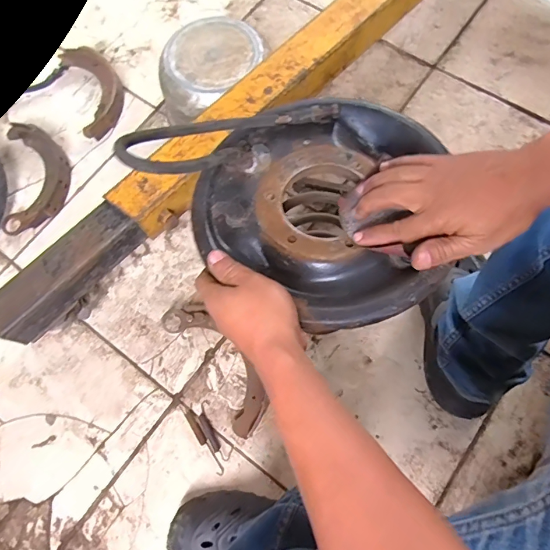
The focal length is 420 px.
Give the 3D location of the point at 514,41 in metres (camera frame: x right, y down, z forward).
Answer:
(0.483, -0.470, 0.848)

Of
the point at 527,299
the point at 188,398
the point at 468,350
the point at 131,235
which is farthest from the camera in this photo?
the point at 188,398

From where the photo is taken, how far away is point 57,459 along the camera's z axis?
0.66 m

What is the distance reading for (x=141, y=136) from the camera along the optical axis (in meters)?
0.39

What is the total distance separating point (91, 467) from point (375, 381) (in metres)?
0.46

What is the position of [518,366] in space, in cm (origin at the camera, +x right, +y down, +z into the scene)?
(31.2, 11.7, 53.9)

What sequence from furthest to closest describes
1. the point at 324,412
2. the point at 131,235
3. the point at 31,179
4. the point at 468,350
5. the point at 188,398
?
the point at 31,179, the point at 188,398, the point at 131,235, the point at 468,350, the point at 324,412

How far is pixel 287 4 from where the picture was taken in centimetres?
91.0

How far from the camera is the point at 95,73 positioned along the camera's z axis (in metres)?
0.84

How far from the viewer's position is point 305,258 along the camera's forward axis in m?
0.41

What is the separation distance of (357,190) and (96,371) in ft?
1.73

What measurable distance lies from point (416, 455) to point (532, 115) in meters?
0.66

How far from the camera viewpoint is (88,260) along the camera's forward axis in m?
0.58

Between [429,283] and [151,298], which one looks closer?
[429,283]

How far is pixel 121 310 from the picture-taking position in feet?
2.36

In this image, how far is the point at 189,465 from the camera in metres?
0.64

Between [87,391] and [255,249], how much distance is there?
0.45 metres

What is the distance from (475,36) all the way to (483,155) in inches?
27.29

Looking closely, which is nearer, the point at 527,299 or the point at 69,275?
the point at 527,299

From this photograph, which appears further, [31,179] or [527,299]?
[31,179]

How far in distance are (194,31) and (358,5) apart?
0.28 metres

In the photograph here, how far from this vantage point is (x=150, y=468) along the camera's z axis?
644 millimetres

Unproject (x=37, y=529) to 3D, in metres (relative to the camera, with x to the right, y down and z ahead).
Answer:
(-0.357, 0.382, 0.632)
